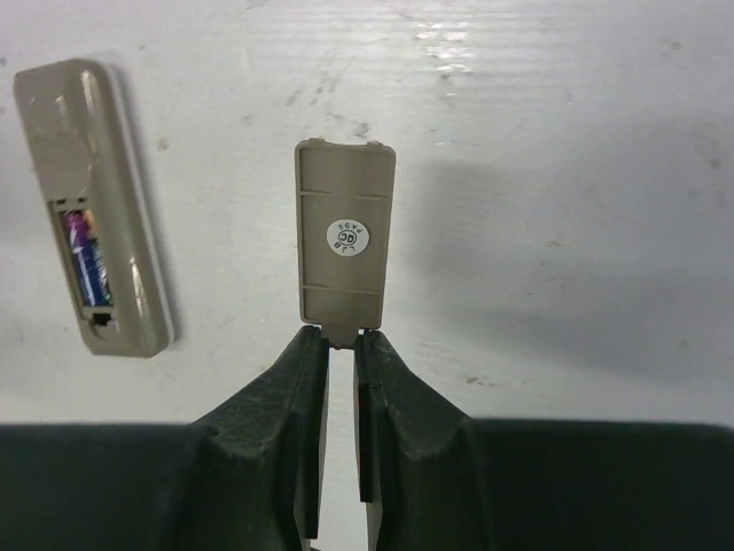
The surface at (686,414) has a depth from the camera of 177 millimetres.
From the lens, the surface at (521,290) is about 182 millimetres away.
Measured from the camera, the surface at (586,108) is 158 millimetres away.
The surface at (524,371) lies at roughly 191 millimetres from the camera.
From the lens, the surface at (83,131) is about 197 millimetres away.
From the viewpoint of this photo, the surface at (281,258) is 209 millimetres away.
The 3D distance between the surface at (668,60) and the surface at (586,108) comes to 25 millimetres.
